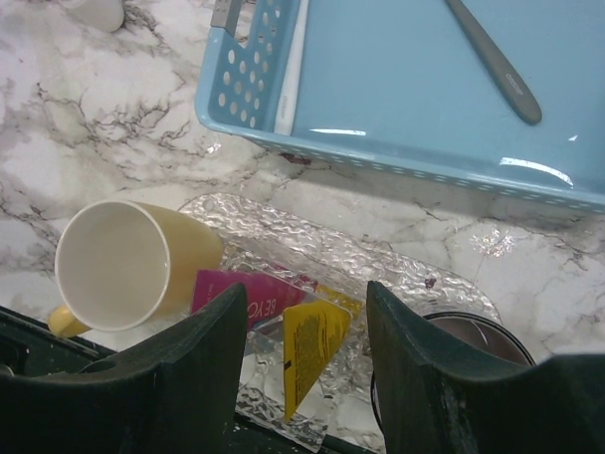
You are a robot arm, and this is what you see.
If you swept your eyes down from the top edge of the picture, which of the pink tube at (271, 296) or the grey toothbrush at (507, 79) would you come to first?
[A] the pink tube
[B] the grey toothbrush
[B] the grey toothbrush
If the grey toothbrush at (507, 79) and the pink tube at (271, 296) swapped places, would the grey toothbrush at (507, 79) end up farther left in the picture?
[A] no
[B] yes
[B] yes
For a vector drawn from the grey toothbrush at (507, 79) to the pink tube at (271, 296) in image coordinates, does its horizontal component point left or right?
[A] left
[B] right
[A] left
